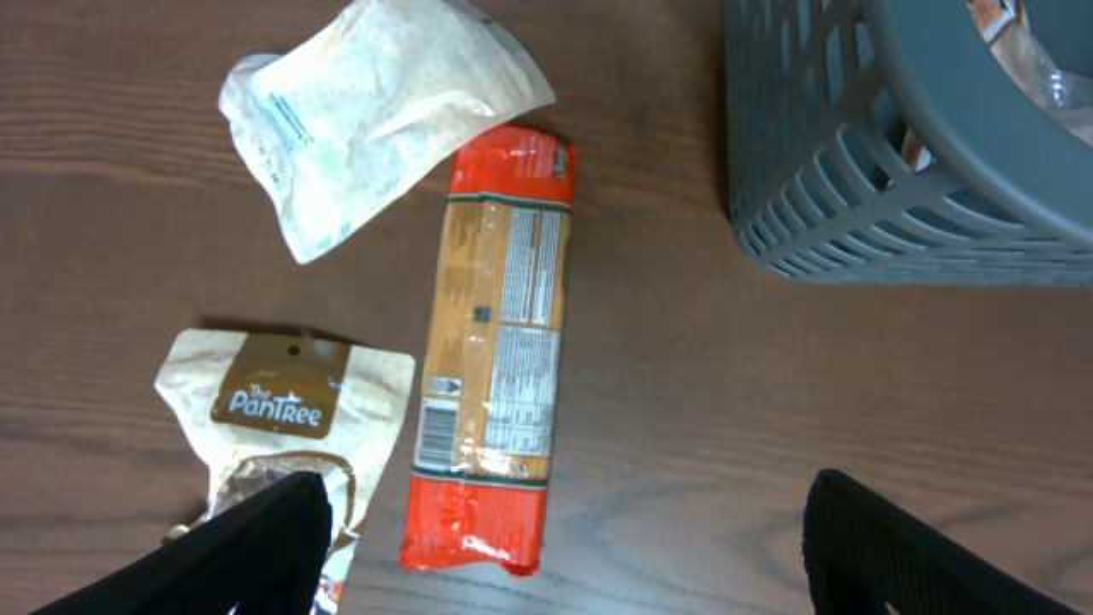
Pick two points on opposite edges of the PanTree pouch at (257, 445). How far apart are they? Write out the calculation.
Real span: about 12.9 cm
Endpoints: (176, 416), (375, 487)
Apparent span = sqrt((375 - 176)^2 + (487 - 416)^2) = 211 px
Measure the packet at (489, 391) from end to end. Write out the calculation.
Real span: about 27.9 cm
Endpoints: (469, 562), (521, 128)
Apparent span = sqrt((521 - 469)^2 + (562 - 128)^2) = 437 px
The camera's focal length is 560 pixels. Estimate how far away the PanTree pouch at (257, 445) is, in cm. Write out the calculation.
Depth = focal length * real span / apparent span = 560 * 12.9 / 211 = 34.2 cm
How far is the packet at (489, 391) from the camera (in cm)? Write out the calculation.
Depth = focal length * real span / apparent span = 560 * 27.9 / 437 = 35.8 cm
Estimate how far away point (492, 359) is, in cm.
35.4
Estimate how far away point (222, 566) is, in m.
0.070
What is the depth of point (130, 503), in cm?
37.5
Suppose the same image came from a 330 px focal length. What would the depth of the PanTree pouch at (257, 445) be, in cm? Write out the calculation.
Depth = focal length * real span / apparent span = 330 * 12.9 / 211 = 20.2 cm
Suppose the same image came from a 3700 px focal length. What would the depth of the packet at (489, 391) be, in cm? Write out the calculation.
Depth = focal length * real span / apparent span = 3700 * 27.9 / 437 = 236.2 cm
